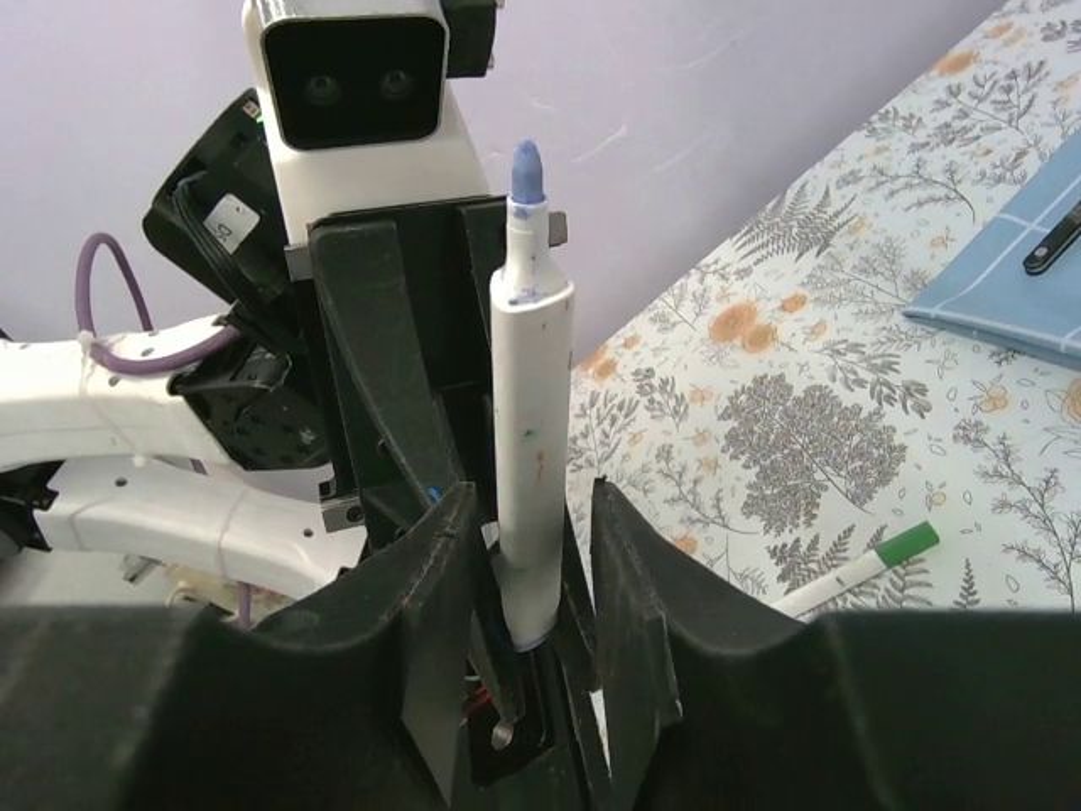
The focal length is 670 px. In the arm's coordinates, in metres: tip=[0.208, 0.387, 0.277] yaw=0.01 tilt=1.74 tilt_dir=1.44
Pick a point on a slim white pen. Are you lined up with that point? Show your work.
Slim white pen: pixel (531, 288)
Going straight down, the gripper lands: below the image
Offset right in the image ≈ 0.036 m
Offset up in the image ≈ -0.006 m (as if seen from straight overhead; perspective puts the point's pixel above the landing spot)
Image right, in the arm's axes = (cos(yaw), sin(yaw)) = (cos(0.01), sin(0.01)) = (1.000, 0.010)
Image up, in the arm's axes = (-sin(yaw), cos(yaw)) = (-0.010, 1.000)
Move = offset right × image right + offset up × image up = 0.036 × (1.000, 0.010) + (-0.006) × (-0.010, 1.000) = (0.036, -0.006) m
Goal = tip + move = (0.208, 0.387) + (0.036, -0.006) = (0.244, 0.381) m
Length of the move = √(0.036² + (-0.006)²) = 0.036 m
Lined up (within 0.02 m)? 0.036 ≥ 0.02, so no
